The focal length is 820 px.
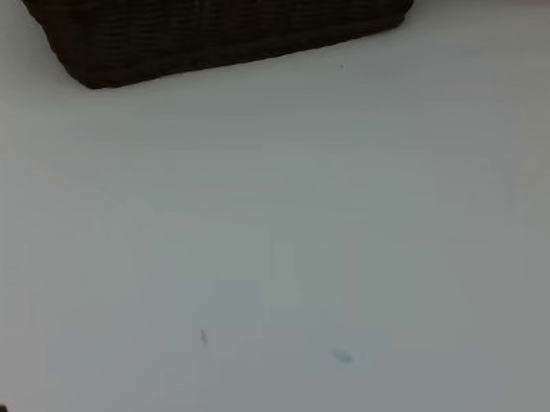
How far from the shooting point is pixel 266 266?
41.4cm

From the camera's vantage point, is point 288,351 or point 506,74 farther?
point 506,74

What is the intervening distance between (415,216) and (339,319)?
0.080 meters

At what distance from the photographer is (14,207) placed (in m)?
0.435

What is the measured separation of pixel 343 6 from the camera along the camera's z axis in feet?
1.640

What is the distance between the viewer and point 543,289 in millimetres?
410

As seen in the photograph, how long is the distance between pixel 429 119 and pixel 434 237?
3.59 inches

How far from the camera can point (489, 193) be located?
1.484ft

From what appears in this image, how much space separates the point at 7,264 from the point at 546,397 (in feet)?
0.870

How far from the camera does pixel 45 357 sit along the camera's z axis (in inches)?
14.80

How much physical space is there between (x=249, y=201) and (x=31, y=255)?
4.57 inches

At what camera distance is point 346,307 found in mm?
399

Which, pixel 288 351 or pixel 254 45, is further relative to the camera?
pixel 254 45

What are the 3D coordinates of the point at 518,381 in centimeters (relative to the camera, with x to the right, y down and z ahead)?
(11.1, 8.0, 37.5)

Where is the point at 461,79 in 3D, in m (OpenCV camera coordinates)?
(0.117, -0.079, 0.517)

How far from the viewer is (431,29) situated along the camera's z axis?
0.551 m

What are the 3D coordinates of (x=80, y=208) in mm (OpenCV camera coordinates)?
(-104, 1, 436)

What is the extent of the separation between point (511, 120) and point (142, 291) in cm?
24.3

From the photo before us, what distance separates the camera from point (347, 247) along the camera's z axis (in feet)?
1.393

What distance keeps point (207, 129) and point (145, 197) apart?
63 mm
